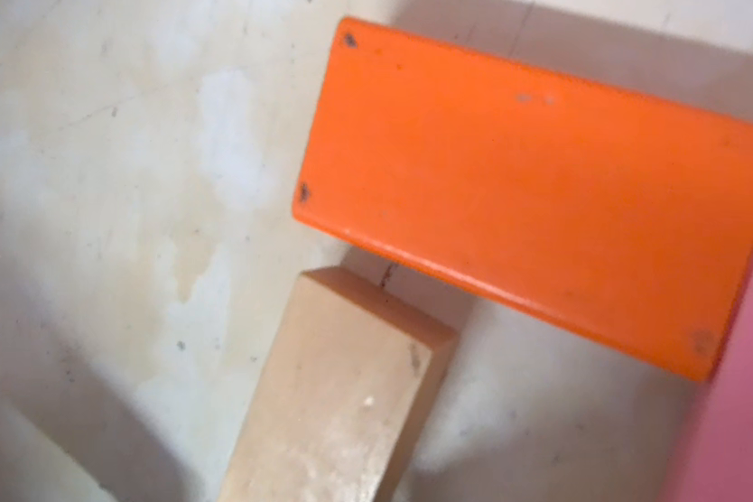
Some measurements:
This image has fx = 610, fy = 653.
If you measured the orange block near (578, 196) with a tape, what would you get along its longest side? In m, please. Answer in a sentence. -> It's about 0.058 m long.
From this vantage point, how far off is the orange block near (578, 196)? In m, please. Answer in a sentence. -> It's about 0.075 m away.
